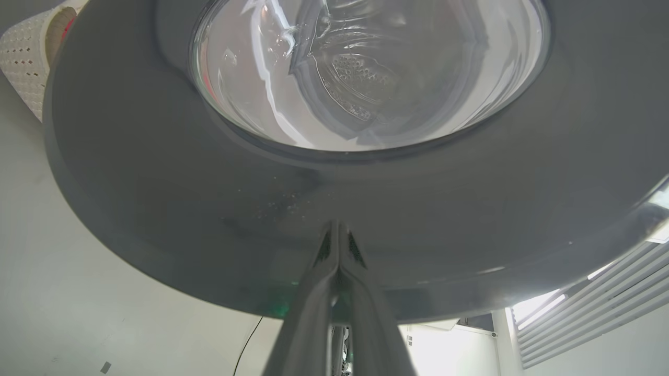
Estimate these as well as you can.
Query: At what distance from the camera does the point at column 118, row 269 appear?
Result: It's roughly 54.3 centimeters from the lens.
